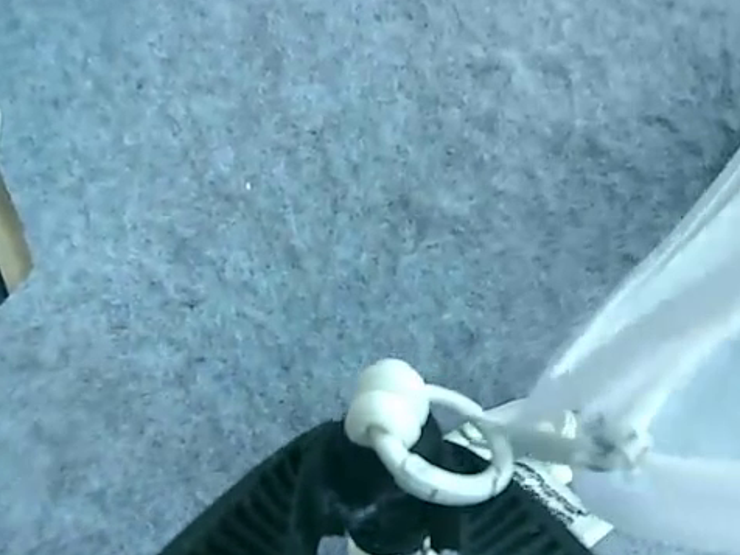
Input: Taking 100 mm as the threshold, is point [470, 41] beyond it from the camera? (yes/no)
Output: Yes.
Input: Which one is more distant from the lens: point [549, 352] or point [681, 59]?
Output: point [681, 59]
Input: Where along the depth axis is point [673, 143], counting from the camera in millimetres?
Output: 219
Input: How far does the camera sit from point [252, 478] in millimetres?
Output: 110
